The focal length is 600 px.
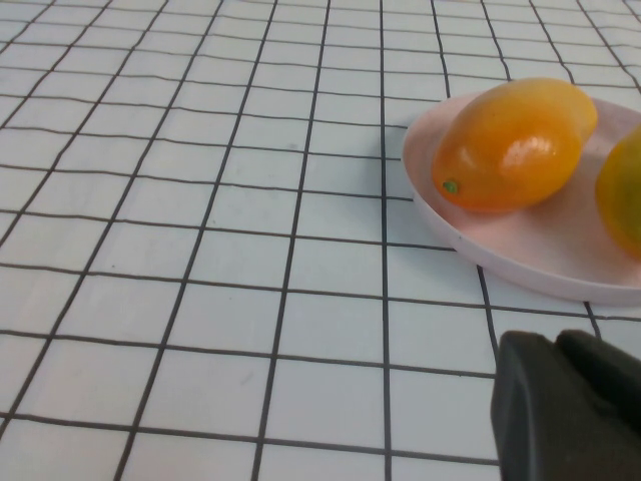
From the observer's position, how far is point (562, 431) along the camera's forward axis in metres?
0.077

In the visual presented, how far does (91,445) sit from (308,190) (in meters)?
0.179

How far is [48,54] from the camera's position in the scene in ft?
1.536

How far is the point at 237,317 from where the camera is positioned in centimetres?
27.9

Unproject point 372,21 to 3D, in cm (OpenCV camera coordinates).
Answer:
(4.8, -19.7, 52.8)

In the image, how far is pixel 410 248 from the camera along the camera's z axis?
315mm

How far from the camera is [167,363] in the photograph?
0.259 meters

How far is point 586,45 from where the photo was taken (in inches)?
19.61

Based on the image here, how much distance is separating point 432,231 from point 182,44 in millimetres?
280

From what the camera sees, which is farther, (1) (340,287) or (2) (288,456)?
(1) (340,287)

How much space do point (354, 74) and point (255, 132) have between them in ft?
0.350

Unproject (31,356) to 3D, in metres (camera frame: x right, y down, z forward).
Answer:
(-0.122, 0.046, 0.260)

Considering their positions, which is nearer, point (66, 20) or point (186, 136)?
point (186, 136)

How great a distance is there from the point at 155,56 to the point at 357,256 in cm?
26.3

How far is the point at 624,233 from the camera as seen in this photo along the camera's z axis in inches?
11.40

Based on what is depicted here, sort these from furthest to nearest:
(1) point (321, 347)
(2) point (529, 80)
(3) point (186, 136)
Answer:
(3) point (186, 136), (2) point (529, 80), (1) point (321, 347)

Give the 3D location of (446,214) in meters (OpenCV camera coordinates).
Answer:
(0.070, -0.018, 0.329)

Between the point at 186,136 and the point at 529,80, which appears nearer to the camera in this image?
the point at 529,80

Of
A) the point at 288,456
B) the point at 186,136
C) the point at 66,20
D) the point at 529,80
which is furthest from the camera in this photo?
the point at 66,20

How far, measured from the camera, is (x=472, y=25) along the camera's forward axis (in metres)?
0.524

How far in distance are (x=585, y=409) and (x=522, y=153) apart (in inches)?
9.08

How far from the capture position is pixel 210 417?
0.241m

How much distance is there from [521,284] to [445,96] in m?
0.191
